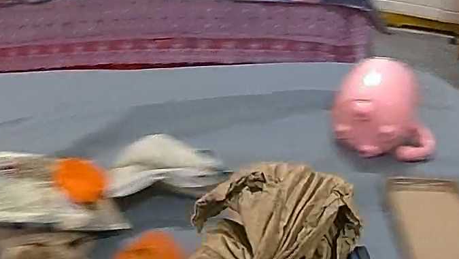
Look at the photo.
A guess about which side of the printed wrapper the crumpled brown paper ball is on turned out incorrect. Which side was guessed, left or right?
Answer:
left
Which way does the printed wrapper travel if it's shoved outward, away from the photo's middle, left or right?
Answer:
left
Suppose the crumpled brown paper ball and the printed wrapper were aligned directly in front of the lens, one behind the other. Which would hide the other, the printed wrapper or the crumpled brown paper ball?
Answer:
the crumpled brown paper ball
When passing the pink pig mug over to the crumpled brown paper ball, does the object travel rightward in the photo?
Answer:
no
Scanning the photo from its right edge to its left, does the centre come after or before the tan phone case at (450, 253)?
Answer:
after
